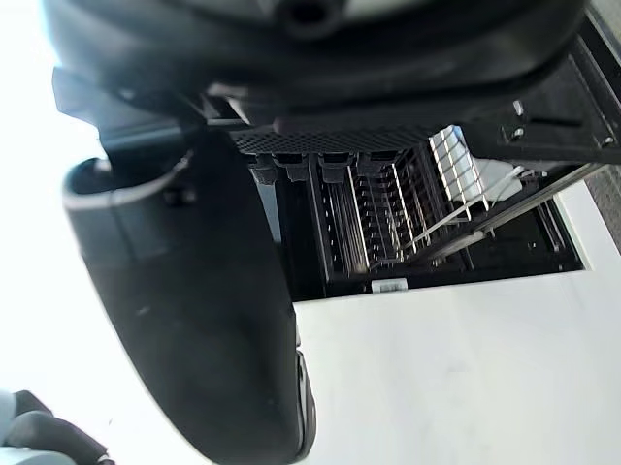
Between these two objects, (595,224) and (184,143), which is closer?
(184,143)

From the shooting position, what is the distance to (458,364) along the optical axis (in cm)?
40.6

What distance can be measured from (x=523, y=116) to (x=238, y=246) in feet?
0.795

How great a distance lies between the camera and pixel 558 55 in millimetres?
51

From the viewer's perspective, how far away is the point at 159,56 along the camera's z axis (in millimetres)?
43

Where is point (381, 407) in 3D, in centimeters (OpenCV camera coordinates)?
(8.3, 21.0, 36.0)

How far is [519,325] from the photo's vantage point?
454 mm

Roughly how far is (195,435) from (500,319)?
1.660 ft

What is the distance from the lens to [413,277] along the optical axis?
1.471ft

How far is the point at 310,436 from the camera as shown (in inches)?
3.49

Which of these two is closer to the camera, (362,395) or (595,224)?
(362,395)

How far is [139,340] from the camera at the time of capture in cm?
5.1

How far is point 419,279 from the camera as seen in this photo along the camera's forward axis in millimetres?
449

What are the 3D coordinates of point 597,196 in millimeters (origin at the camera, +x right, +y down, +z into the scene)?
(580, -84, 590)

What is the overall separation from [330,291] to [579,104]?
0.321 m

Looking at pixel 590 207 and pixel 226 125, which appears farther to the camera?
pixel 590 207
